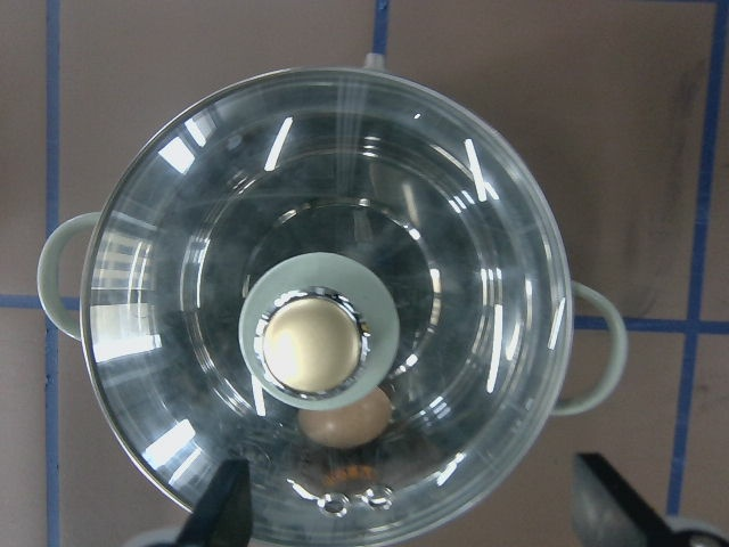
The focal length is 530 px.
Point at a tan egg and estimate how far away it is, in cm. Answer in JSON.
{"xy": [345, 418], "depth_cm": 32.1}
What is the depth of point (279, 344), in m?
0.199
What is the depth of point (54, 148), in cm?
39.0
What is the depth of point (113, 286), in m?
0.265
